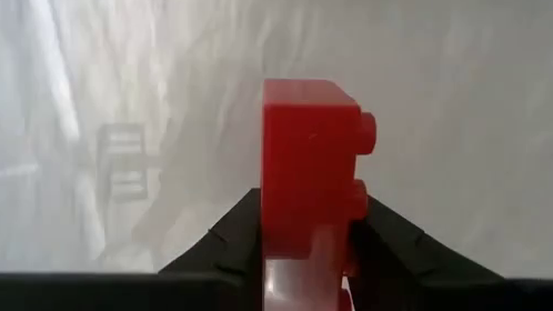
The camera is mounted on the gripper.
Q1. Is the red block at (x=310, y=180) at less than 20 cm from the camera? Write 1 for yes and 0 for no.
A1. 1

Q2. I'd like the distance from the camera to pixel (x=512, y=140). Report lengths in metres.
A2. Its depth is about 0.182 m.

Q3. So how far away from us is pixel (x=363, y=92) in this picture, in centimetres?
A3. 16.2 cm or so.

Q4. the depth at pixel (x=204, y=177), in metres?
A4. About 0.154 m.

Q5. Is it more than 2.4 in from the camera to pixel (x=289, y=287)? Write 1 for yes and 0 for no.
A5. 1

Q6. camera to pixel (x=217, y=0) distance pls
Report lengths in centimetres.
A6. I'd estimate 14.3 cm.

